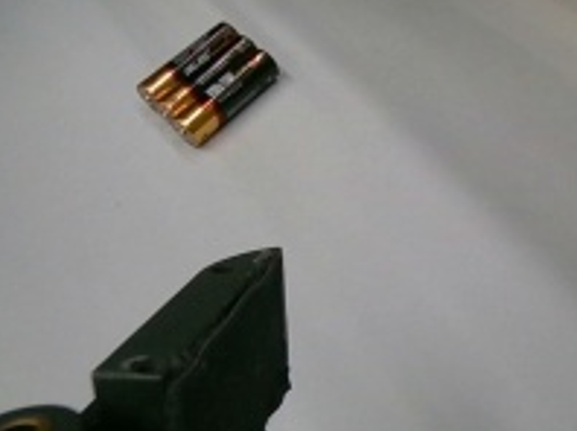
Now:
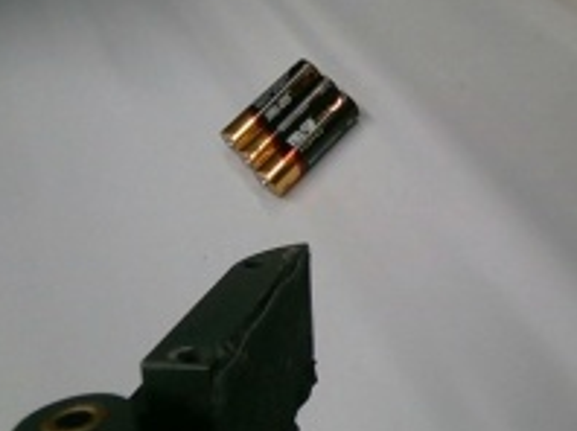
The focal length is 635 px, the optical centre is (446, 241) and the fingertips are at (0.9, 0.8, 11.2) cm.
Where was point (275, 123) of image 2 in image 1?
[193, 77]
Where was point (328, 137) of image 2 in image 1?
[248, 92]
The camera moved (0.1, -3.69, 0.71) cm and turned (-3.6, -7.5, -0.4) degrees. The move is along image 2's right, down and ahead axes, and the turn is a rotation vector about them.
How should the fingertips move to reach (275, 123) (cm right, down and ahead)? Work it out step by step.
Match in image 1: (193, 77)
Lens distortion: small
With the camera's turn undone = (193, 77) rotated by (3.6, 7.5, 0.4) degrees = (283, 40)
Shift in y = 40 - 123 = -83 px
Pixels from centre = 40 - 241 = -201 px
Depth = (focal length · move down - pixels from centre · move ahead) / shift = (635 · (-3.69) - (-201) · 0.71) / (-83) = (-2343.15 - (-142.71)) / (-83) = -2200.44 / (-83) = 26.5 cm
Right of the camera = (x - centre x) · depth / focal length = (275 - 446) · 26.5 / 635 = -7.1 cm
Down from the camera = (y - centre y) · depth / focal length = (123 - 241) · 26.5 / 635 = -4.9 cm
From the fingertips = (right, down, depth) - fingertips = (-7.1, -4.9, 26.5) - (0.9, 0.8, 11.2) = (-8.0, -5.7, 15.3) cm
Between the fingers? no
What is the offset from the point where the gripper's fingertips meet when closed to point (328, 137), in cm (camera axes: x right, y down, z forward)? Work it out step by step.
Match in image 1: (248, 92)
Lens distortion: small
With the camera's turn undone = (248, 92) rotated by (3.6, 7.5, 0.4) degrees = (335, 54)
Shift in y = 54 - 137 = -83 px
Pixels from centre = 54 - 241 = -187 px
Depth = (focal length · move down - pixels from centre · move ahead) / shift = (635 · (-3.69) - (-187) · 0.71) / (-83) = (-2343.15 - (-132.77)) / (-83) = -2210.38 / (-83) = 26.6 cm
Right of the camera = (x - centre x) · depth / focal length = (328 - 446) · 26.6 / 635 = -4.9 cm
Down from the camera = (y - centre y) · depth / focal length = (137 - 241) · 26.6 / 635 = -4.4 cm
From the fingertips = (right, down, depth) - fingertips = (-4.9, -4.4, 26.6) - (0.9, 0.8, 11.2) = (-5.8, -5.2, 15.4) cm
Between the fingers? no
